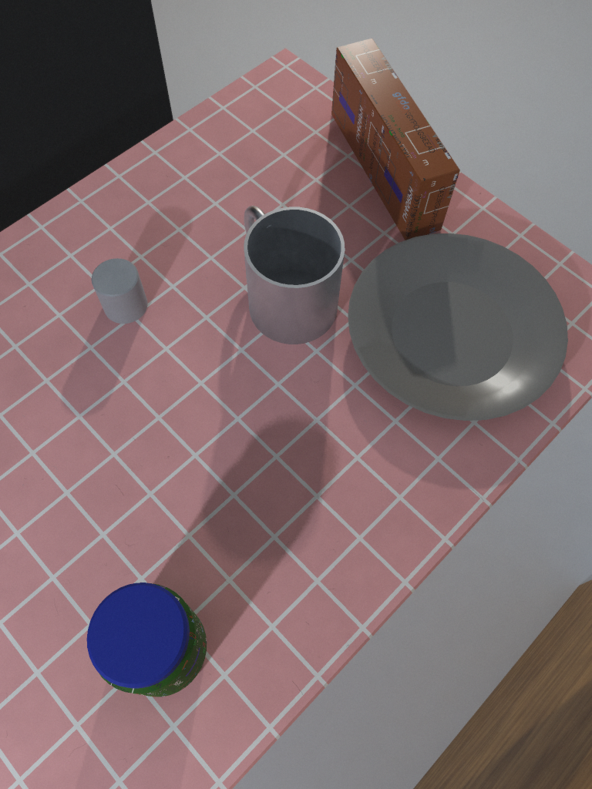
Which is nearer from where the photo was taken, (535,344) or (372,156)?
(535,344)

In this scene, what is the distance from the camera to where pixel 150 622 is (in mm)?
423

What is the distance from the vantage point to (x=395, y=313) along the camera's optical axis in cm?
63.7

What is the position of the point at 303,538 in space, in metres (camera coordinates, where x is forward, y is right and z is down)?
(0.546, 0.006, 0.117)

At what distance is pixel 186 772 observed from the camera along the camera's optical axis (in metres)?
0.473

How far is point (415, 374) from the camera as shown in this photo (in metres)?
0.607

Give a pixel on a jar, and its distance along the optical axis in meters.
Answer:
[146, 640], 0.418 meters

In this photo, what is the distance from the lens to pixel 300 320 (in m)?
0.588

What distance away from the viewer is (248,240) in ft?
1.857

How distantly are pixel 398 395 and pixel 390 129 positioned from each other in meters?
0.255

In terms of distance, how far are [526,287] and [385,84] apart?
241 mm

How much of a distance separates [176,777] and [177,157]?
0.584 meters

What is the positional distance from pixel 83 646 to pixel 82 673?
0.060 ft

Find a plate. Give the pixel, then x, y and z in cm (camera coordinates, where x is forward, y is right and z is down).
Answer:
(458, 327), at (63.2, 15.2, -6.3)

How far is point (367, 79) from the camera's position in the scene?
0.659 m

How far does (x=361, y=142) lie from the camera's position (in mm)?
700

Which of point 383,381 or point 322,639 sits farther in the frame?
point 383,381

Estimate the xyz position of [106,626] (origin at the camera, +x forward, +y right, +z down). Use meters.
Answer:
(0.421, -0.119, 0.146)

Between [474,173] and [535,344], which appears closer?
[535,344]
